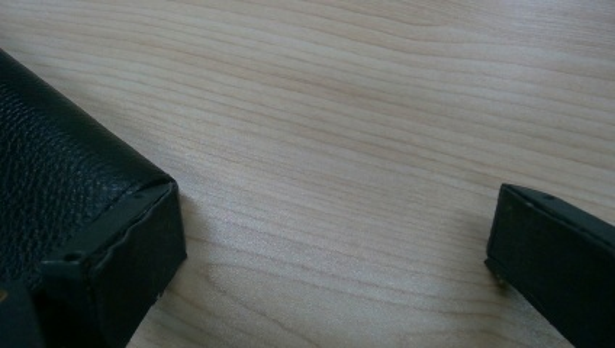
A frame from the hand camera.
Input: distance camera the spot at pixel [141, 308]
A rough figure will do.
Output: 7 cm
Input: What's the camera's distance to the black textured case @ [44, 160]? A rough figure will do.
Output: 8 cm
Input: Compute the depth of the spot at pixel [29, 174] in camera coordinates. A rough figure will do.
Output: 8 cm
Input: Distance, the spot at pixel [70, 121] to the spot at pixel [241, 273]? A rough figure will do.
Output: 6 cm
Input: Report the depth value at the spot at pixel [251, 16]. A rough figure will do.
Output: 14 cm
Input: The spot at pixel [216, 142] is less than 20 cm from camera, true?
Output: Yes
